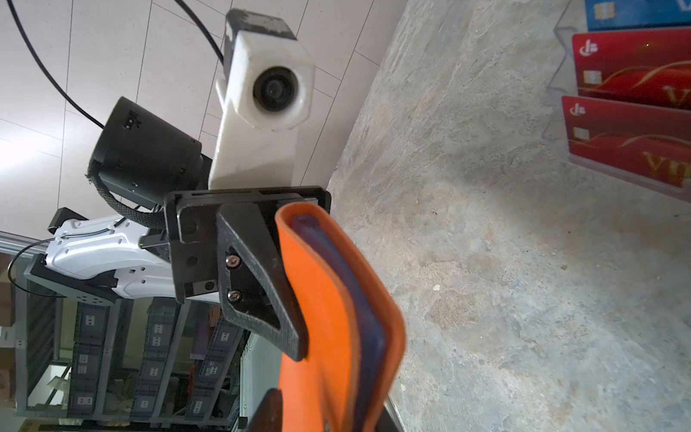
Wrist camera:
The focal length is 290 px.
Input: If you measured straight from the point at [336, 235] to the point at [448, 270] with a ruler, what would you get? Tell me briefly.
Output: A string stretched from the point at [336, 235] to the point at [448, 270] would measure 9.7 inches.
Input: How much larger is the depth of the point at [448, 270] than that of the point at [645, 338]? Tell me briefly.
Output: Depth-wise, the point at [448, 270] exceeds the point at [645, 338] by 5.3 inches.
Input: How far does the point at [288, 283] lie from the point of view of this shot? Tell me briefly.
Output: The estimated depth of the point at [288, 283] from the camera is 4.7 inches.
